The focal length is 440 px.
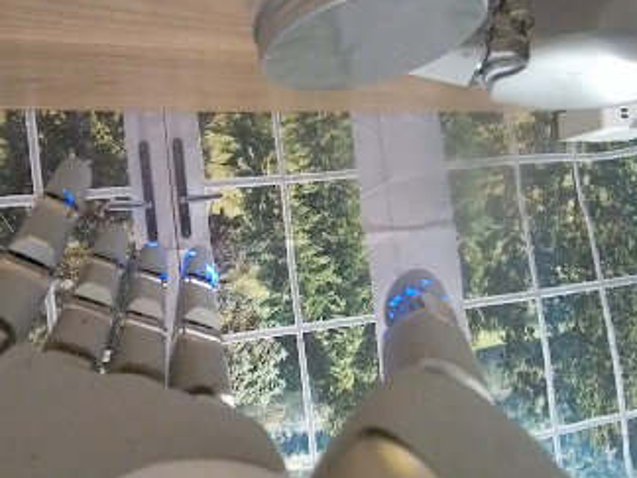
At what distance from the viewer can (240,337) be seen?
1.895 feet

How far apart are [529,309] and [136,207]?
597mm

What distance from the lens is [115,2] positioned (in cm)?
33.2

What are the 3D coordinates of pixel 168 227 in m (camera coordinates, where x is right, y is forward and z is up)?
(-0.198, 0.550, 0.015)

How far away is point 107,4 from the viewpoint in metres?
0.332

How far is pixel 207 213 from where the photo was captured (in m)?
0.573

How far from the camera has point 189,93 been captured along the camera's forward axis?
520 mm

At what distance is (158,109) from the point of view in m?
0.550

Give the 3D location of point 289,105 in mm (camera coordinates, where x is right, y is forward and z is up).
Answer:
(-44, 610, 164)

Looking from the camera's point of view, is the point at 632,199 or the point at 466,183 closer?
the point at 466,183

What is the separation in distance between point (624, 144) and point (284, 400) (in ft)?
2.179

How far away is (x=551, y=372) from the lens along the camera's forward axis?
756 mm

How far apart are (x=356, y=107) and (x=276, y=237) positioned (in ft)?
0.670

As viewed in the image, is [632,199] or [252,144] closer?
[252,144]

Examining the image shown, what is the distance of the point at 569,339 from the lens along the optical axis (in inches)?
30.47

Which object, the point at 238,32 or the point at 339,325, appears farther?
the point at 339,325

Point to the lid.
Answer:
(374,10)

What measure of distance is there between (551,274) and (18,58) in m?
0.769
